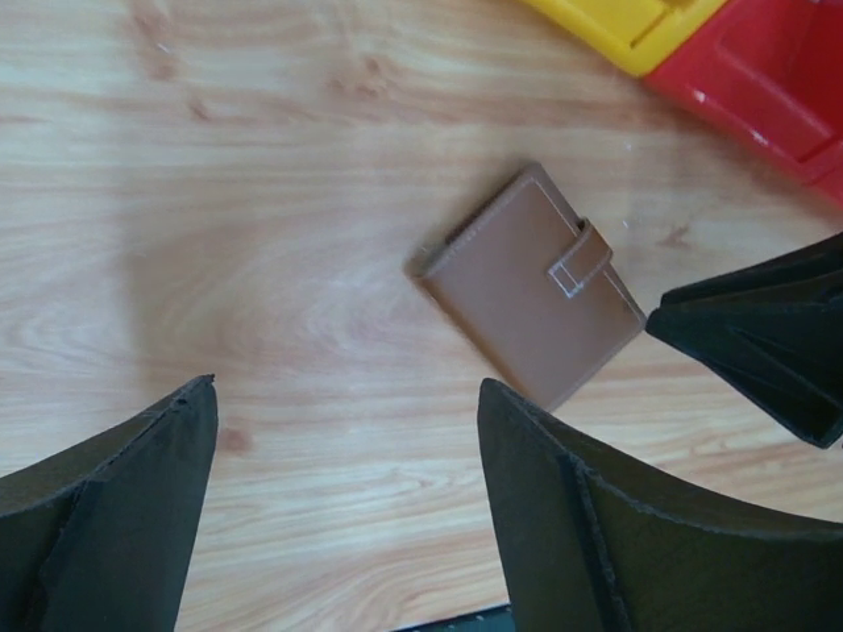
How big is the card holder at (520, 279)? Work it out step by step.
Physical span ≈ 8.2 cm
Edges: (474, 345), (599, 233)
Span in the image = sqrt((599 - 474)^2 + (345 - 233)^2) = 168 px
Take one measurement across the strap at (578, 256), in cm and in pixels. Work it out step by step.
Physical span ≈ 3.2 cm
Edges: (554, 280), (601, 235)
Span in the image = sqrt((601 - 554)^2 + (280 - 235)^2) = 65 px
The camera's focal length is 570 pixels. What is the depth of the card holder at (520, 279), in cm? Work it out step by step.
Depth = focal length * physical span / span in the image = 570 * 8.2 / 168 = 27.8 cm
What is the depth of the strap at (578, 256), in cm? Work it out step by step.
Depth = focal length * physical span / span in the image = 570 * 3.2 / 65 = 28.1 cm
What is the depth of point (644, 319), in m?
0.299
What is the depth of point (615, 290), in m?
0.285
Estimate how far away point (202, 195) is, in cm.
23.6
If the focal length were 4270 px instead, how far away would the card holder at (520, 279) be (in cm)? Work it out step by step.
Depth = focal length * physical span / span in the image = 4270 * 8.2 / 168 = 208.4 cm
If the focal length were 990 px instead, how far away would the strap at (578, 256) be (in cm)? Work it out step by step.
Depth = focal length * physical span / span in the image = 990 * 3.2 / 65 = 48.7 cm
